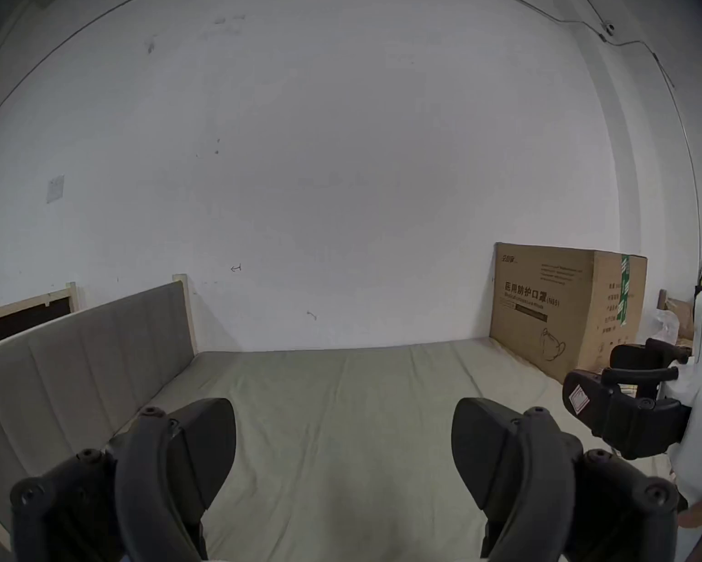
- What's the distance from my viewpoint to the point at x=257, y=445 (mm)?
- From the viewpoint of this photo, the point at x=257, y=445 is 530 millimetres away.
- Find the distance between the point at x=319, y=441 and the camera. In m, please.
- The camera sees the point at x=319, y=441 at a depth of 0.562 metres.
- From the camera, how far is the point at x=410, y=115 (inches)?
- The point at x=410, y=115 lies at roughly 41.3 inches from the camera.
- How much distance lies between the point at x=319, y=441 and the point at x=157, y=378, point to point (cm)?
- The Euclidean distance from the point at x=319, y=441 to the point at x=157, y=378 measures 63.8 centimetres.
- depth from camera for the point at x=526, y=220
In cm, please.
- The distance between the lens and the point at x=526, y=220 is 117.5 centimetres.
